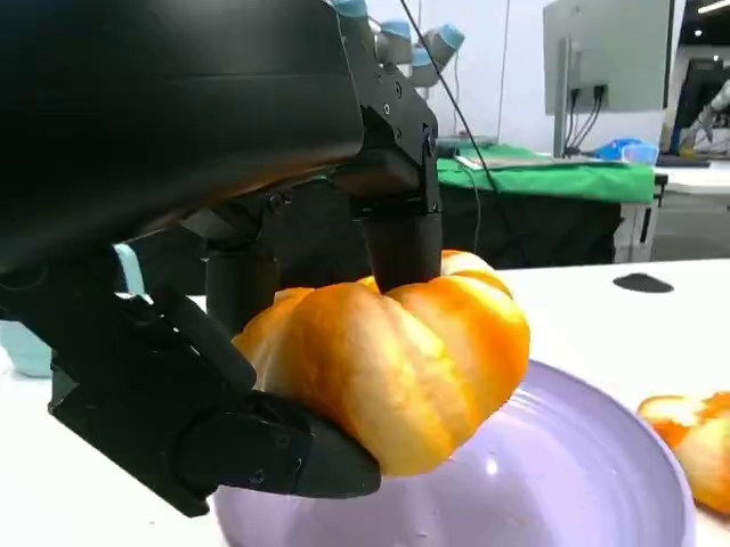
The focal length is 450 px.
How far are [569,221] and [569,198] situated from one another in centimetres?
4.3

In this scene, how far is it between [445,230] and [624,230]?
0.35 m

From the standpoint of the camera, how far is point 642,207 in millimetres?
839

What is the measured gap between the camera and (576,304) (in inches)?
17.33

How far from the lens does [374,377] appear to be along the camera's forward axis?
0.348 feet

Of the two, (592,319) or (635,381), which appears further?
(592,319)

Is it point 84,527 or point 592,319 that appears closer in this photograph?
point 84,527

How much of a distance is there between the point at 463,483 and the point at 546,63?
1641mm

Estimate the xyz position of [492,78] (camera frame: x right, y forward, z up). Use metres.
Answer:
(0.554, 2.046, 0.907)

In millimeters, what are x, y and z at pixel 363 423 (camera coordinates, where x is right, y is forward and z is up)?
(-2, 106, -35)

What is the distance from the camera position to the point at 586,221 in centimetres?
83.8

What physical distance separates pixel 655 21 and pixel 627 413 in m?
1.25

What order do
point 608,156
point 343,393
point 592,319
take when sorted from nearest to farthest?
point 343,393, point 592,319, point 608,156

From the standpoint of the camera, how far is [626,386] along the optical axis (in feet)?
0.97

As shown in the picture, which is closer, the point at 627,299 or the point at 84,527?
the point at 84,527

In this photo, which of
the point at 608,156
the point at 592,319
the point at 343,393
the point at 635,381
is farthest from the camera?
the point at 608,156

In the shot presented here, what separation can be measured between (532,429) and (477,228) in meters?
0.61

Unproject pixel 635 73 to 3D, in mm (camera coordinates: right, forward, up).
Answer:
(694, 1165, 532)

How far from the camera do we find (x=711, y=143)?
2106mm

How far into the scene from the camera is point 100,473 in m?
0.22

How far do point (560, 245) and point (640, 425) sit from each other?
695mm

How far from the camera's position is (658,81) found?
3.624 feet

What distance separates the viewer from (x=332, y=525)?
18.7cm
